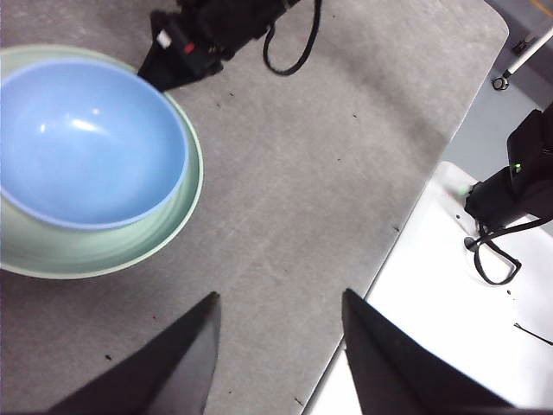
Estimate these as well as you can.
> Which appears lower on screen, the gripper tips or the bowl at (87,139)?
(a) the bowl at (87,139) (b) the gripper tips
b
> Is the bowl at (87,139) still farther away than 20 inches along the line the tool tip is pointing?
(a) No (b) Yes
a
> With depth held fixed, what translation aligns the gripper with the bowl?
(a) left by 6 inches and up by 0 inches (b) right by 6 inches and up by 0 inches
a
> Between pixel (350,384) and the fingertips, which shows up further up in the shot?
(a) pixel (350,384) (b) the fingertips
b
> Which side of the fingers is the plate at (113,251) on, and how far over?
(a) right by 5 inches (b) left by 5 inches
b
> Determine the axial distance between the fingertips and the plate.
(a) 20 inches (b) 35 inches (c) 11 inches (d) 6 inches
d
